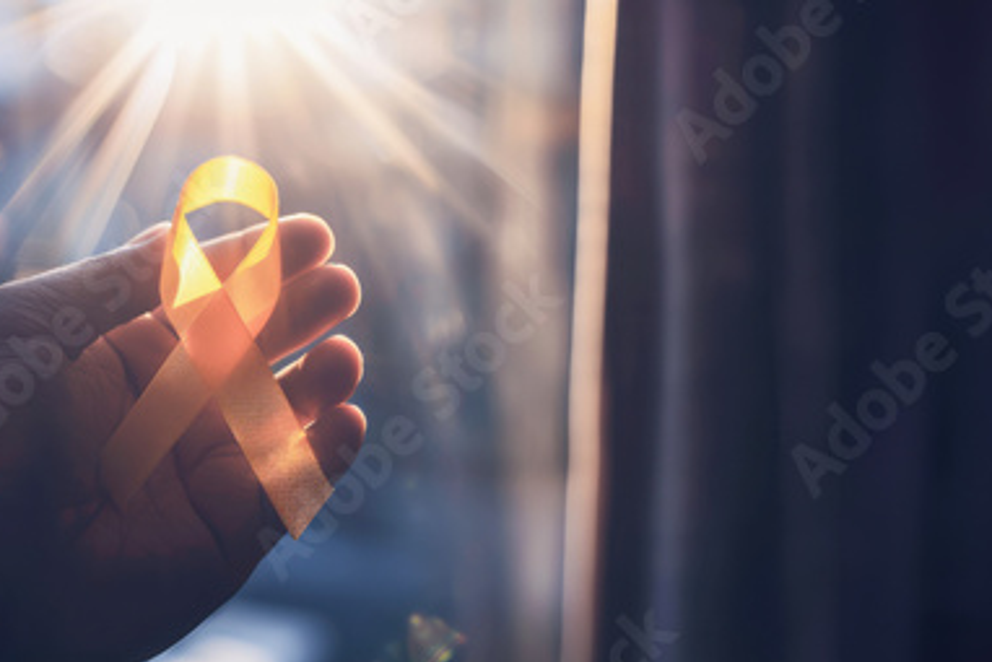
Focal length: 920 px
- Determine the length of the yellow ribbon at pixel (x=222, y=356). Give it in mm.
- Approximately 103 mm.
